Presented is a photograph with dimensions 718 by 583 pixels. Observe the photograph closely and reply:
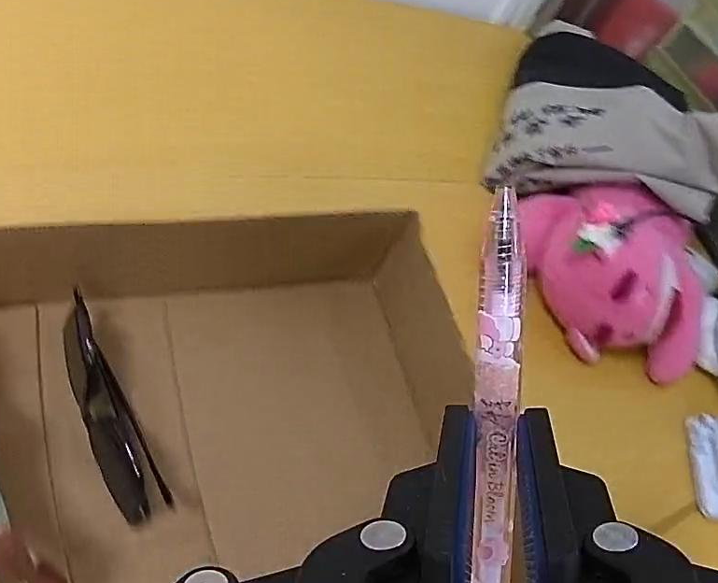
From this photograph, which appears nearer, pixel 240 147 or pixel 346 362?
pixel 346 362

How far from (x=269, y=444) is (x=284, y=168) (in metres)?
0.264

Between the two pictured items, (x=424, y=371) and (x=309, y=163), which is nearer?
(x=424, y=371)

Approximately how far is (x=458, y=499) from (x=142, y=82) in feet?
1.817

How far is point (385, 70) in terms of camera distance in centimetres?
67.9

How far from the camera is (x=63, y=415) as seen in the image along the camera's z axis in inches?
12.77

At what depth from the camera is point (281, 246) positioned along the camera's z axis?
392 mm

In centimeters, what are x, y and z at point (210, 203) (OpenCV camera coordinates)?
(-12.7, -7.2, 47.1)

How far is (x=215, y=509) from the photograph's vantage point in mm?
327

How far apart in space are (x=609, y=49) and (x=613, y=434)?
1.779ft

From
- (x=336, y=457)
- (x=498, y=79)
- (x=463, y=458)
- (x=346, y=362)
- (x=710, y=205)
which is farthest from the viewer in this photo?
(x=498, y=79)

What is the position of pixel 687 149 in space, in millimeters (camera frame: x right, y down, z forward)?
(321, -142, 488)

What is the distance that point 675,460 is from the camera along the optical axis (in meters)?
0.465

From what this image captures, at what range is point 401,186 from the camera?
22.08 inches

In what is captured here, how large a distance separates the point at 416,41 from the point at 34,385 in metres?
0.660

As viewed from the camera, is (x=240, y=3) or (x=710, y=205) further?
(x=240, y=3)

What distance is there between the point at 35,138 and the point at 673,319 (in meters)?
0.615

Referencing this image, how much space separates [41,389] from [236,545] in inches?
6.19

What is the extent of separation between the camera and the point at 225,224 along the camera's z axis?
13.89 inches

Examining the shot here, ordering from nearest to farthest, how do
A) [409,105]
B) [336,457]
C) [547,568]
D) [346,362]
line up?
[547,568]
[336,457]
[346,362]
[409,105]

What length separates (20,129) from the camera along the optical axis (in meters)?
0.440

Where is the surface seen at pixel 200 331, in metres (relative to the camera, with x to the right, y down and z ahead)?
(-0.112, 0.028, 0.392)

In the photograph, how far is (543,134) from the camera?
57.1 centimetres
